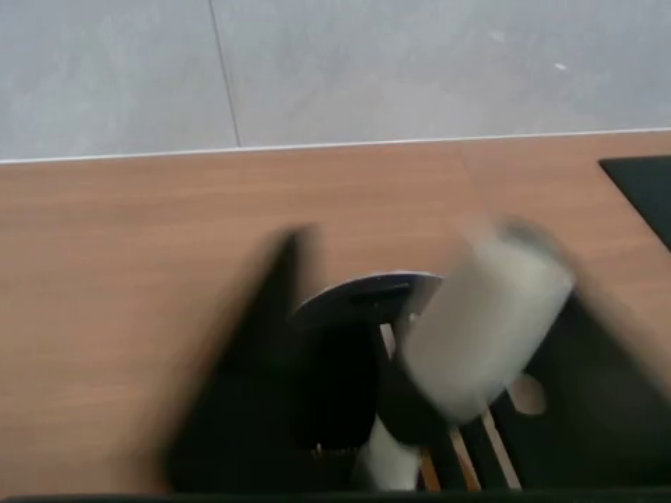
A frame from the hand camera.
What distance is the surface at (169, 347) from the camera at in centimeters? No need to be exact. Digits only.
42

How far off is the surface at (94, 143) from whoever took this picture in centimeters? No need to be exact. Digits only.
66

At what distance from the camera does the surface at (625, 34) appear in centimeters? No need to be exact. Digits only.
62

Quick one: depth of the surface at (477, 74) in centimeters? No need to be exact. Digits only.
65

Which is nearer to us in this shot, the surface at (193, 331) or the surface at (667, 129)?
surface at (193, 331)

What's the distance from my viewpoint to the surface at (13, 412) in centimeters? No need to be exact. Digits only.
38

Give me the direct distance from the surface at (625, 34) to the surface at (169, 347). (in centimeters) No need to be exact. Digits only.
72

